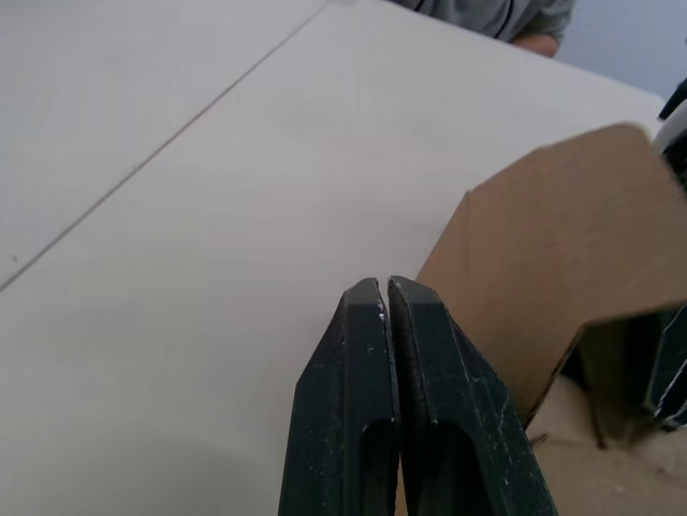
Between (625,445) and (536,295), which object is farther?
(625,445)

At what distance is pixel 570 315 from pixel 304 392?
50mm

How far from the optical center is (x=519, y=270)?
9.7 cm

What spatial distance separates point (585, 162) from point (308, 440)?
0.092 metres

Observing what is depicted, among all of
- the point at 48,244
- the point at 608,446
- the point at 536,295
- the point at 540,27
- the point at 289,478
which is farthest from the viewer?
the point at 540,27

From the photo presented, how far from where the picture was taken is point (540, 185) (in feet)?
0.360

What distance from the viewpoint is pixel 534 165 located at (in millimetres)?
119

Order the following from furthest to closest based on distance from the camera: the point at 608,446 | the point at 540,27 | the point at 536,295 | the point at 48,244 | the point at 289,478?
the point at 540,27 → the point at 48,244 → the point at 608,446 → the point at 536,295 → the point at 289,478

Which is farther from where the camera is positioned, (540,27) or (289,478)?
(540,27)

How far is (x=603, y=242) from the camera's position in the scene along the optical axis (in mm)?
82

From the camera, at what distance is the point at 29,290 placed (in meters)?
0.175

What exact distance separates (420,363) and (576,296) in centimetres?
3.6

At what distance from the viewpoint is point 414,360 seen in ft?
0.215

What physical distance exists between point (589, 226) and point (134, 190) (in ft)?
0.721

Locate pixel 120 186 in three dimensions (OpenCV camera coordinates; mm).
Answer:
(-122, -38, 229)

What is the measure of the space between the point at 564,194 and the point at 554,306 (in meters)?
0.033

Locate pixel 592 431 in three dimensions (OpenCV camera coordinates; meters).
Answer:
(0.077, 0.054, 0.130)

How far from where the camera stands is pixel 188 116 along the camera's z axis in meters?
0.290

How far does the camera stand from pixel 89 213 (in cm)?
21.2

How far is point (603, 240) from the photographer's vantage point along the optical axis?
83mm

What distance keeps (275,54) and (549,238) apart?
0.368 metres

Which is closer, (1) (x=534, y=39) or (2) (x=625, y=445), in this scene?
(2) (x=625, y=445)

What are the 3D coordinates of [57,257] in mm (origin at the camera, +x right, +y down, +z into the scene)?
(-130, 0, 190)
